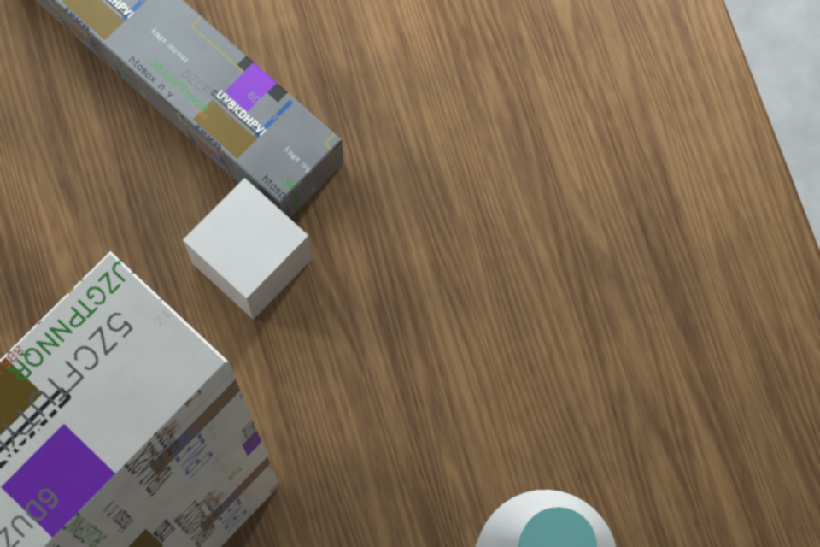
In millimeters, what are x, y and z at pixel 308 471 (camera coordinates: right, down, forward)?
(-50, 98, 895)

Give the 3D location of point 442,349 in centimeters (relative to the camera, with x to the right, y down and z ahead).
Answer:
(1.6, 3.8, 91.1)

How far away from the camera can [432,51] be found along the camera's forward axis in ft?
3.128

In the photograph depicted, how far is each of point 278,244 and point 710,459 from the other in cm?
24.0

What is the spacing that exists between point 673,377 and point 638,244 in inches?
2.82

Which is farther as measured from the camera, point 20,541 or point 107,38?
point 107,38

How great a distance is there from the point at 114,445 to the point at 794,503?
41.2 centimetres

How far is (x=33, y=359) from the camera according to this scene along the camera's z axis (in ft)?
2.013

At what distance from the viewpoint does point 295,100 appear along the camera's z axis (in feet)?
2.972

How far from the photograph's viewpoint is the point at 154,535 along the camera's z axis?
2.392 ft

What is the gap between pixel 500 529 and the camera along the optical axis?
0.744 metres

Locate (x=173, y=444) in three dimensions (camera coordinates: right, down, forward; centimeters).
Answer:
(-8.4, 6.0, 63.8)

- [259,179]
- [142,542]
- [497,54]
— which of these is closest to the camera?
[142,542]

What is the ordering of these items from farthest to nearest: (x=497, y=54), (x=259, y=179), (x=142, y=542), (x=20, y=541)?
(x=497, y=54)
(x=259, y=179)
(x=142, y=542)
(x=20, y=541)

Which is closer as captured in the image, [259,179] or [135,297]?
[135,297]

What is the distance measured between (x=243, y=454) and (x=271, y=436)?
0.143m

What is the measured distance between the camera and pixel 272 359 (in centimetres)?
90.9

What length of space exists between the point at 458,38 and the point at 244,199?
155 millimetres

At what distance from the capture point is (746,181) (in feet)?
3.071

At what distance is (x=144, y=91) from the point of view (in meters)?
0.928

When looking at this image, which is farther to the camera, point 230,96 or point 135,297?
point 230,96

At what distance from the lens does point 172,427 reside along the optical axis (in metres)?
0.619

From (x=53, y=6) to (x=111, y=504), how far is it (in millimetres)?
384
